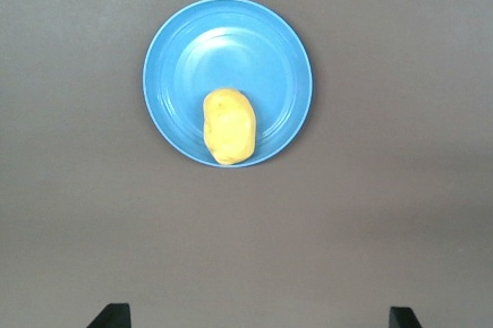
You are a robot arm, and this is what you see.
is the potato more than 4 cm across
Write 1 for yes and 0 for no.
1
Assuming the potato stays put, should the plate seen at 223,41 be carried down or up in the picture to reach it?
down
